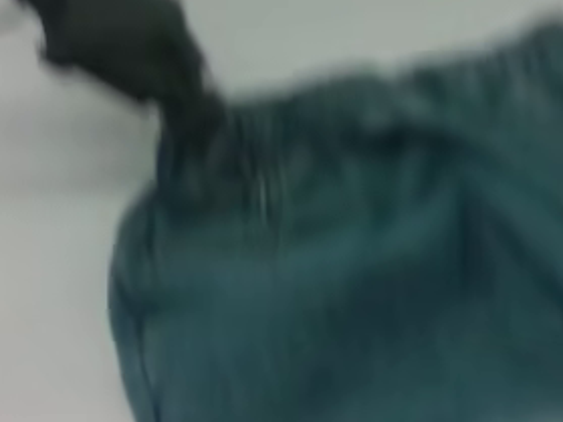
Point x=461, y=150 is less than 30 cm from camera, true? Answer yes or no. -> No.
